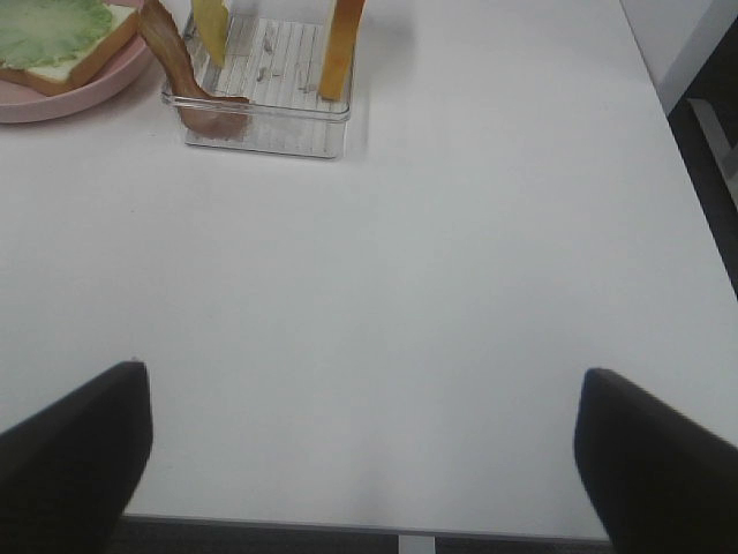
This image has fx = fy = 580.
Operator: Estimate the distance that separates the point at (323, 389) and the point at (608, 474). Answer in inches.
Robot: 9.8 in
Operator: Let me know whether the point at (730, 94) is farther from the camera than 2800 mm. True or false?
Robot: false
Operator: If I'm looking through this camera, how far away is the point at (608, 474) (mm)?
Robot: 109 mm
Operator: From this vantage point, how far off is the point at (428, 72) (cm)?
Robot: 51.7 cm
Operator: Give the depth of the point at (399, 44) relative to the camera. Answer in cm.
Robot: 53.5 cm
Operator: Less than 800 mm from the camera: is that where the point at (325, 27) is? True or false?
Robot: true
